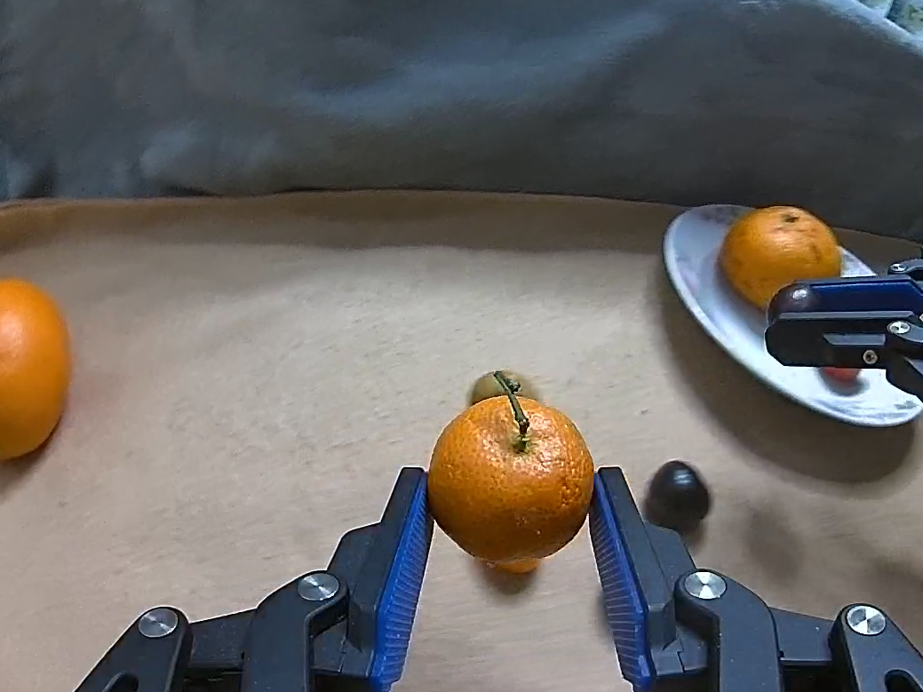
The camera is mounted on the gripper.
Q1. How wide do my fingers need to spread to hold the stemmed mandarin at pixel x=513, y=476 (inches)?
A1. 1.4 in.

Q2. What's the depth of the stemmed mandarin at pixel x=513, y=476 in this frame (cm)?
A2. 10.4 cm.

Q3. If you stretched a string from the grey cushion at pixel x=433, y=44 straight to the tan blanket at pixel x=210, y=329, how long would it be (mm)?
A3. 167 mm.

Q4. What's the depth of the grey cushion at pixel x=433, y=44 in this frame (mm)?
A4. 229 mm.

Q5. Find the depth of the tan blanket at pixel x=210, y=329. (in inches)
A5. 8.6 in.

